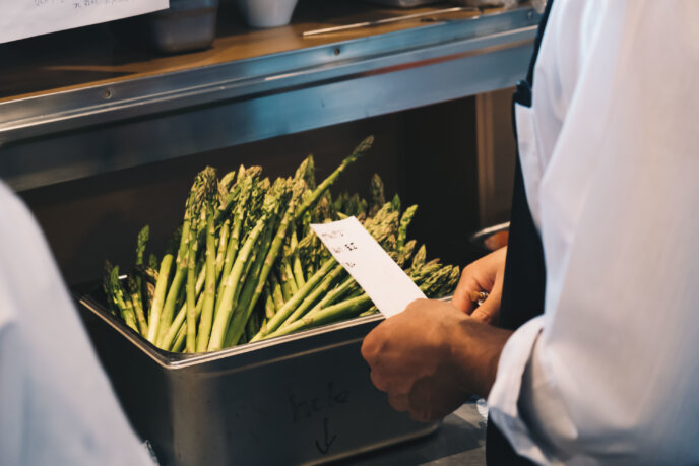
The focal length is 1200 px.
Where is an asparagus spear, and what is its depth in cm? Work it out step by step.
Location: (181, 262)
Opposite edges: (159, 339), (207, 167)
Size in the image = sqrt((207 - 159)**2 + (339 - 167)**2) = 179 px
Physical size ~ 16.9 cm
Distance = focal length * physical size / size in the image = 1200 * 16.9 / 179 = 113.3 cm
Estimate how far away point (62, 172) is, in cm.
102.2
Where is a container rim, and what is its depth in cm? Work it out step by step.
Location: (231, 351)
Opposite edges: (75, 296), (447, 300)
Size in the image = sqrt((447 - 75)**2 + (300 - 296)**2) = 372 px
Physical size ~ 29.8 cm
Distance = focal length * physical size / size in the image = 1200 * 29.8 / 372 = 96.1 cm
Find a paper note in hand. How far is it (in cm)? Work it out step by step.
Location: (369, 265)
Opposite edges: (328, 223), (407, 304)
Size in the image = sqrt((407 - 328)**2 + (304 - 223)**2) = 113 px
Physical size ~ 9.3 cm
Distance = focal length * physical size / size in the image = 1200 * 9.3 / 113 = 98.8 cm
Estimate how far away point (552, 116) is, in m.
0.806
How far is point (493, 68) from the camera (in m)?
1.218
